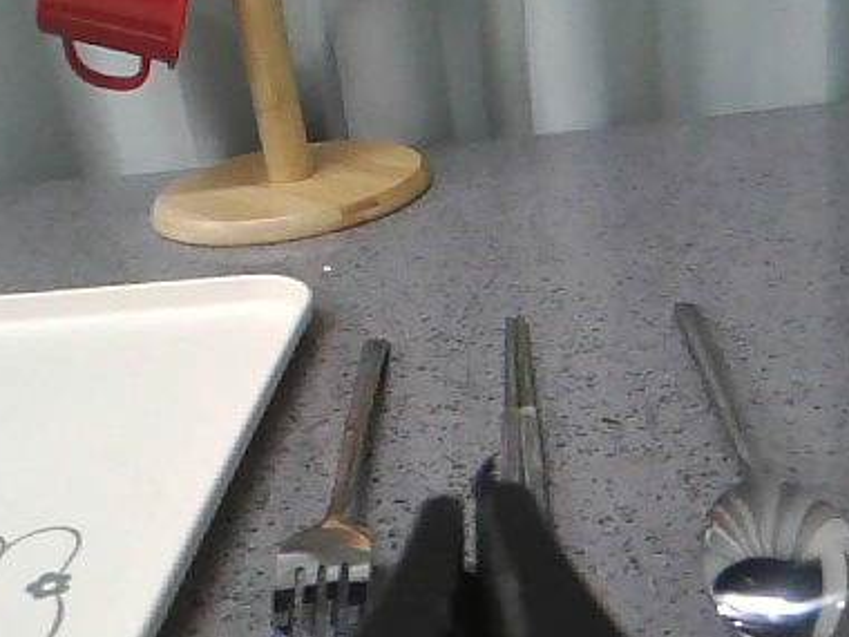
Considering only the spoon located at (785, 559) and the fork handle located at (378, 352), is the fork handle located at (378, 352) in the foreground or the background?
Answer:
The background.
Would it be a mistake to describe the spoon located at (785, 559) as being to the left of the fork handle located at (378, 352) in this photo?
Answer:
Yes.
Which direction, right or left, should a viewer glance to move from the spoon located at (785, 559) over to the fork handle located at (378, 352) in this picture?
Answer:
Left.
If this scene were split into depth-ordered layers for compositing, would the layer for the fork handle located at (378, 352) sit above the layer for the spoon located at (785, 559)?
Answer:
No.
